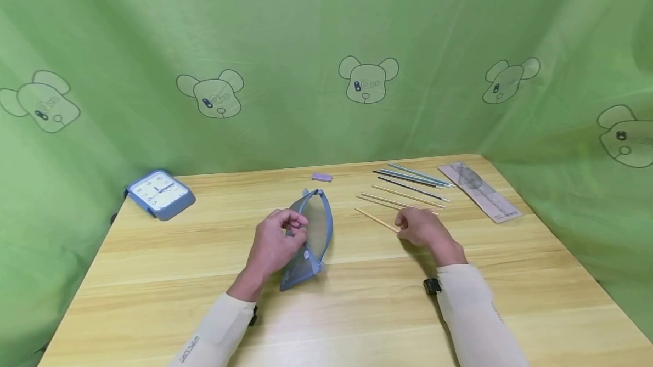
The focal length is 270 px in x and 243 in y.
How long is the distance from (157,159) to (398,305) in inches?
26.21

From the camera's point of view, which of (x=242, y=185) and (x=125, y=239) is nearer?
(x=125, y=239)

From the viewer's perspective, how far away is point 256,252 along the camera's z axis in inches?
16.45

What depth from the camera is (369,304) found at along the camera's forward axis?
1.639 ft

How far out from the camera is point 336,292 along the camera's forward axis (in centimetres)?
51.5

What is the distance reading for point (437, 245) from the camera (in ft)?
1.52

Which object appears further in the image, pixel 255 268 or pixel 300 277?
pixel 300 277

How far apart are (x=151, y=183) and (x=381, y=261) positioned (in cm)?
60.5

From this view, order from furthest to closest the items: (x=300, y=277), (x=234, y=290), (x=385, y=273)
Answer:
1. (x=385, y=273)
2. (x=300, y=277)
3. (x=234, y=290)

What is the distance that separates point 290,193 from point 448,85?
1.549 feet

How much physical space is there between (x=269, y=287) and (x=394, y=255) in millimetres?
267

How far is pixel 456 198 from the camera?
2.247 ft

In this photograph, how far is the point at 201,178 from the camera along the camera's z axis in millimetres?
738

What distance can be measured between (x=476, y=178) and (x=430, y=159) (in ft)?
0.43

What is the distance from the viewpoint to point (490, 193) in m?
0.70

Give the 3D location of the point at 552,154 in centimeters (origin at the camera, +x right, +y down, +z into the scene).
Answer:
(48.5, -6.8, 58.9)

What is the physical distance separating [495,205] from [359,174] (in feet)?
1.12

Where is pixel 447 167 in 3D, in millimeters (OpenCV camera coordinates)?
(346, -53, 772)

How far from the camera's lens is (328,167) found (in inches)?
30.00

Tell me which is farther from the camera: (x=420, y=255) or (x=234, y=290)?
(x=420, y=255)

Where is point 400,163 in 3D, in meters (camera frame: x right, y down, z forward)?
(0.216, -0.064, 0.782)

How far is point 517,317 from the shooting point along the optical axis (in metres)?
0.50

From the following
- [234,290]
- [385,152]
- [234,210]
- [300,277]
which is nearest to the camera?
[234,290]
